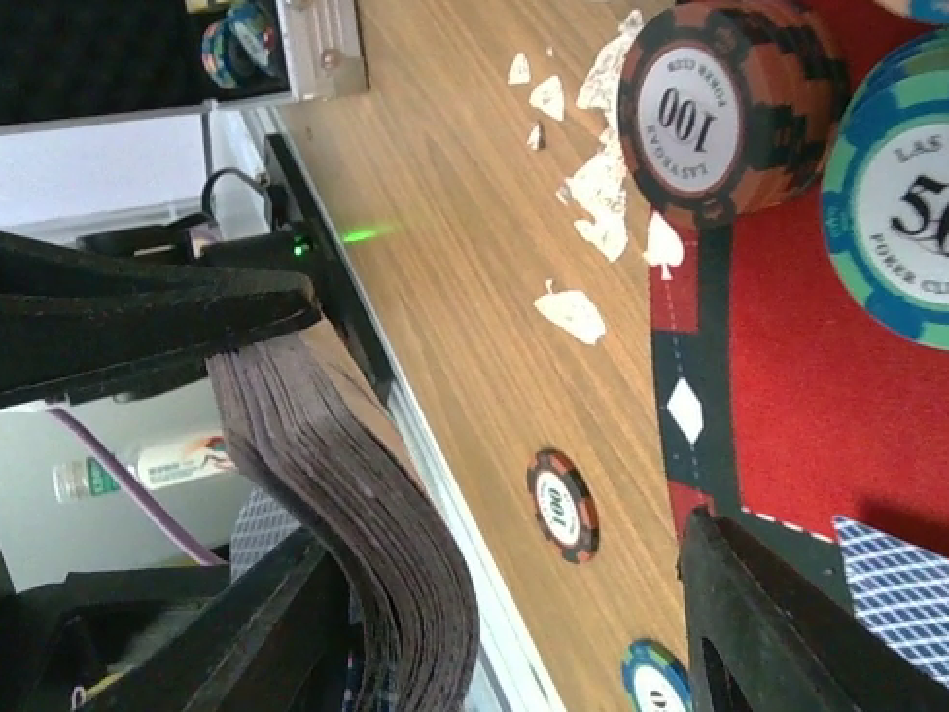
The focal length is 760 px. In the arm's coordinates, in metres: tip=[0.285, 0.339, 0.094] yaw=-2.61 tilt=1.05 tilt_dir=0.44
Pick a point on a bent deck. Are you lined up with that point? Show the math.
Bent deck: pixel (366, 569)
Spot straight below the gripper: (518, 560)
Gap right in the image ≈ -0.002 m
Gap up in the image ≈ 0.006 m
Image right, in the arm's axes = (cos(yaw), sin(yaw)) = (cos(-2.61), sin(-2.61)) = (-0.862, -0.507)
Image up, in the arm's axes = (-sin(yaw), cos(yaw)) = (0.507, -0.862)
Move = gap right × image right + gap up × image up = -0.002 × (-0.862, -0.507) + 0.006 × (0.507, -0.862) = (0.005, -0.004) m
Goal = tip + move = (0.285, 0.339) + (0.005, -0.004) = (0.290, 0.335) m
Distance to move = √(0.005² + (-0.004)²) = 0.006 m
Lined up (within 0.02 m)? 0.006 < 0.02, so yes
